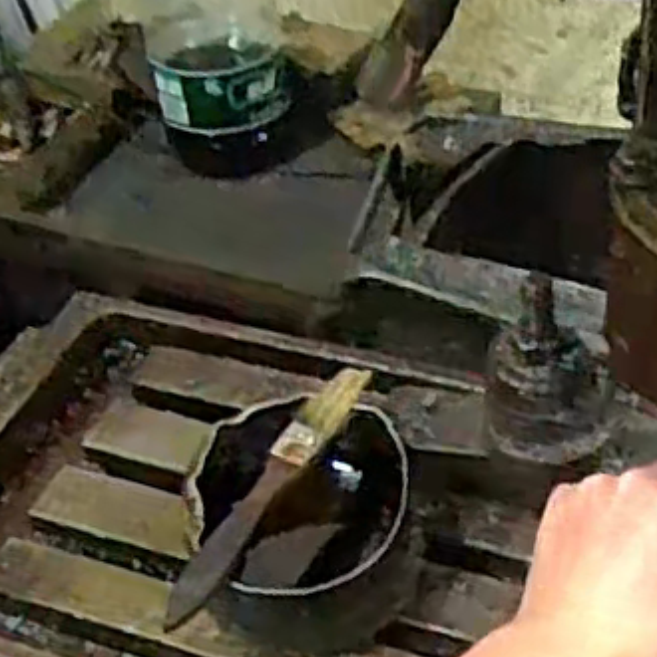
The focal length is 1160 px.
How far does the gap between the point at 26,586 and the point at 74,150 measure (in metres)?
1.160

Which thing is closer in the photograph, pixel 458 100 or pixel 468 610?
pixel 468 610

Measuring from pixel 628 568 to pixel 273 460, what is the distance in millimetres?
172

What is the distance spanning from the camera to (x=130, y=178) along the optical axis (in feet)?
5.374

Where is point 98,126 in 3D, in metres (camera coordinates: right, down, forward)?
(-0.329, -0.290, 1.709)

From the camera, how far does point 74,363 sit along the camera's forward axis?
0.713m

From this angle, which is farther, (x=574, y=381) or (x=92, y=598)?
(x=92, y=598)

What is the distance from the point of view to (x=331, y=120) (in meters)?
1.617

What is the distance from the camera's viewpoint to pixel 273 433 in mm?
553

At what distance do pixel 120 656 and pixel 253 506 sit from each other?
0.119 meters

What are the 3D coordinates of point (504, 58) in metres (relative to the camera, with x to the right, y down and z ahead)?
(0.271, -0.415, 1.779)

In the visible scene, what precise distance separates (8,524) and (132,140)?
43.60 inches

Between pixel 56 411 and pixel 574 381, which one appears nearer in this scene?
pixel 574 381

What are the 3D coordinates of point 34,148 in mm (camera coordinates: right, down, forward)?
(-404, -249, 1652)

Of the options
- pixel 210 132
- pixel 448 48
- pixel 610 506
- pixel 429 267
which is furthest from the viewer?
pixel 448 48

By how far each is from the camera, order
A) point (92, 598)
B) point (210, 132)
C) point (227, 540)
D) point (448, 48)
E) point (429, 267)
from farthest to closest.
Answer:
1. point (448, 48)
2. point (210, 132)
3. point (429, 267)
4. point (92, 598)
5. point (227, 540)

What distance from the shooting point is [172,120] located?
1551mm

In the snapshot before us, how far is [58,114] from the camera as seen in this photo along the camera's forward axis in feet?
5.647

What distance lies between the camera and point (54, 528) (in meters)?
0.624

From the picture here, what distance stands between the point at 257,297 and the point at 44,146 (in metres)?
0.363

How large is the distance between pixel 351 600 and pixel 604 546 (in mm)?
138

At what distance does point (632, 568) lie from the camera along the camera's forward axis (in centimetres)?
42.0

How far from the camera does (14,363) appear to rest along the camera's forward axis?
70.6 centimetres
